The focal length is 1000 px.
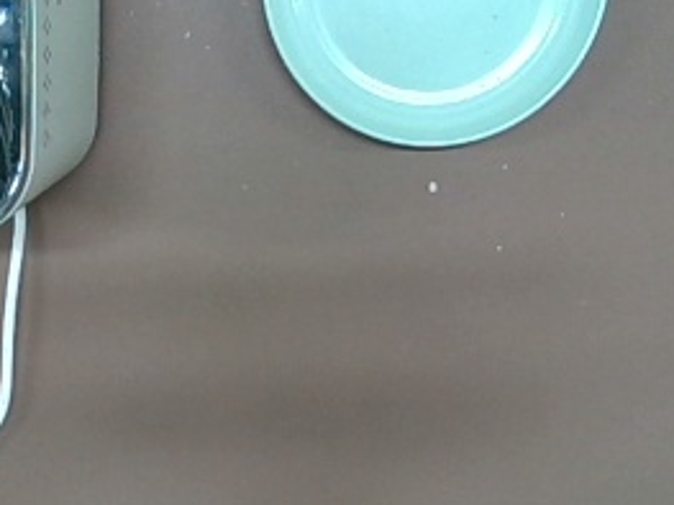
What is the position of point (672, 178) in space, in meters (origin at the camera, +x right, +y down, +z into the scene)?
(0.206, -0.046, 0.635)

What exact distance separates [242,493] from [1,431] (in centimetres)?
16.8

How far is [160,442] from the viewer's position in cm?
66.0

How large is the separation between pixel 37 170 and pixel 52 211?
16.9 cm

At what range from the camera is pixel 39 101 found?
1.453 feet

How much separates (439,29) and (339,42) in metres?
0.06

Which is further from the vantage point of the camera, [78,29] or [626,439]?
[626,439]

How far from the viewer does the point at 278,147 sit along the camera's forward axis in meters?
0.62

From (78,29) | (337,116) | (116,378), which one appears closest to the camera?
(78,29)

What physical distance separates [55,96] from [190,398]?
0.832 feet

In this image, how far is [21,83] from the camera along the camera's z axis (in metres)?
0.43

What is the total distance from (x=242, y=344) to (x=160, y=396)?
0.07 meters

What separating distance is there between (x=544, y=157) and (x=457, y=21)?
0.10m

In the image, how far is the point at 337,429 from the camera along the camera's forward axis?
2.179 ft

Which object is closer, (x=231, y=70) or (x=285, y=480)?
(x=231, y=70)

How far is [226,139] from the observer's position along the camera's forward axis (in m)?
0.61

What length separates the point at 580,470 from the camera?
68.0 centimetres

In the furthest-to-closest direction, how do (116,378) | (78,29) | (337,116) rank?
(116,378) → (337,116) → (78,29)

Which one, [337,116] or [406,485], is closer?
[337,116]

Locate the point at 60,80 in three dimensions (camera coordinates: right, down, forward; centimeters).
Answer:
(-13.8, -8.6, 48.4)

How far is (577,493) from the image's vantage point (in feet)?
2.24

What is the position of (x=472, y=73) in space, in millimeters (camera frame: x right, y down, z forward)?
(80, -108, 605)

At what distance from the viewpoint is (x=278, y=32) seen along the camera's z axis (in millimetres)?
579
